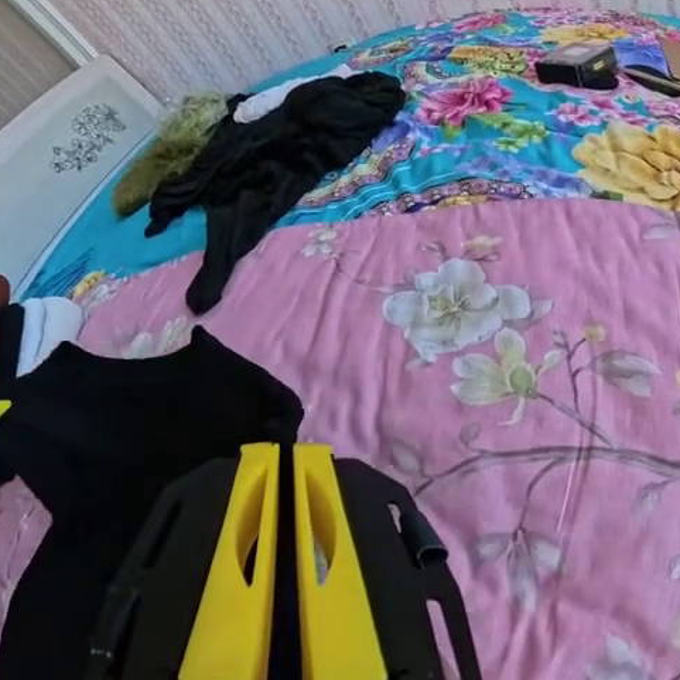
<question>Next, the distance between the surface at 280,209 and the surface at 272,147. Use a full sentence.</question>
<answer>In the real scene, the surface at 280,209 and the surface at 272,147 are separated by 15.5 centimeters, point to point.</answer>
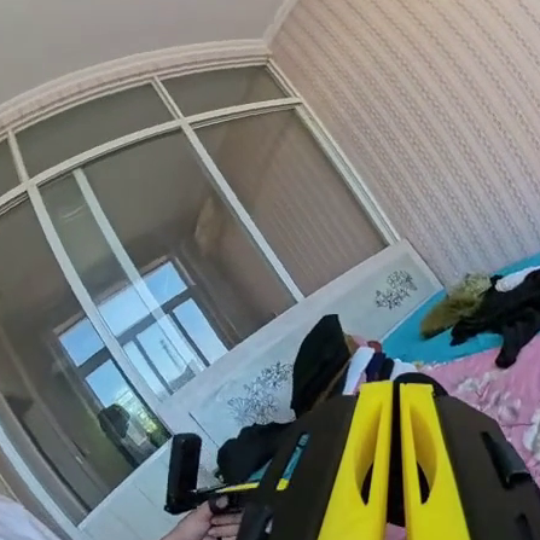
<question>Next, the distance between the surface at 135,377 and the surface at 145,499. Use a full sentence.</question>
<answer>In the real scene, the surface at 135,377 and the surface at 145,499 are separated by 57.1 centimeters, point to point.</answer>
